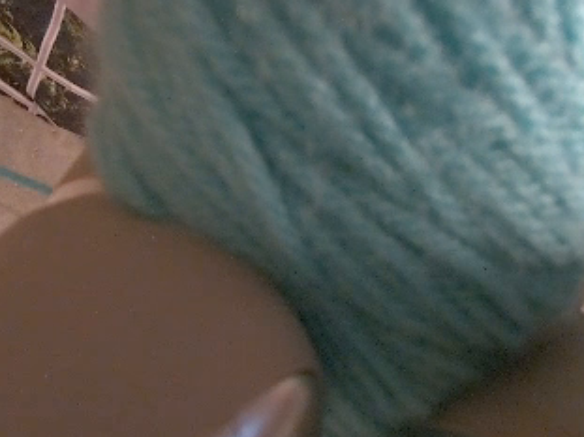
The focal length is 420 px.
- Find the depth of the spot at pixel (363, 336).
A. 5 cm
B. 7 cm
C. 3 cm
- B.
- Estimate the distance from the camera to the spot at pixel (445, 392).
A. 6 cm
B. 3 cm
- A.
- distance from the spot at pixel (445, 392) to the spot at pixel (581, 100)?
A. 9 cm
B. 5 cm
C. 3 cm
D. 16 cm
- B.
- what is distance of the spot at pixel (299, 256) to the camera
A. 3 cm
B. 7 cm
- B.
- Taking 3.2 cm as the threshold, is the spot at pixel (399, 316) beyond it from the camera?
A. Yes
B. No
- A.
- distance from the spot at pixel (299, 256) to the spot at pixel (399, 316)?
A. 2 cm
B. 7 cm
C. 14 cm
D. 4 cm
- A.
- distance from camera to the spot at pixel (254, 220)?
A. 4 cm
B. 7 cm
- B.
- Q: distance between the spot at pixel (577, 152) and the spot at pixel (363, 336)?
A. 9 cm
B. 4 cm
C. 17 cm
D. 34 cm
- B.
